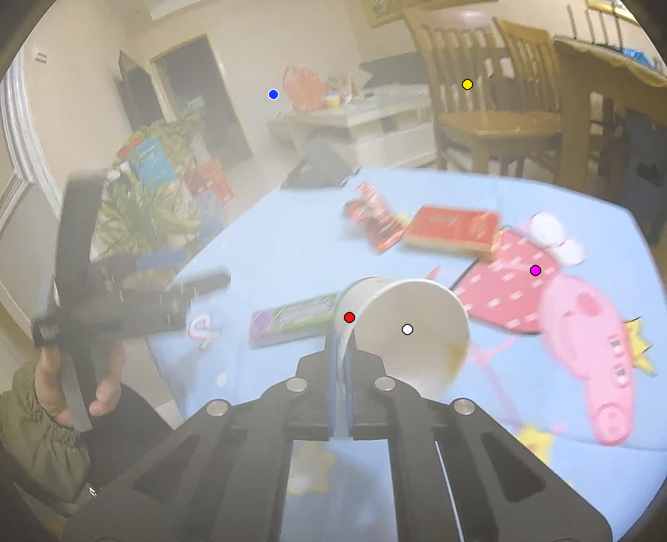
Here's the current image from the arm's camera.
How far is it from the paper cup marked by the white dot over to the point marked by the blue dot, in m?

3.502 meters

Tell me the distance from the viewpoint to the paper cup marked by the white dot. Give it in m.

0.151 meters

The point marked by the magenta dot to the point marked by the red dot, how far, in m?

0.183 meters

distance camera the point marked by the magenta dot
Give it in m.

0.176 meters

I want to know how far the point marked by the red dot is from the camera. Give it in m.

0.110 meters

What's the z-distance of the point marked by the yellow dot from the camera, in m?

0.785 meters

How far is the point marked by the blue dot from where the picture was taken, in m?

2.677 meters

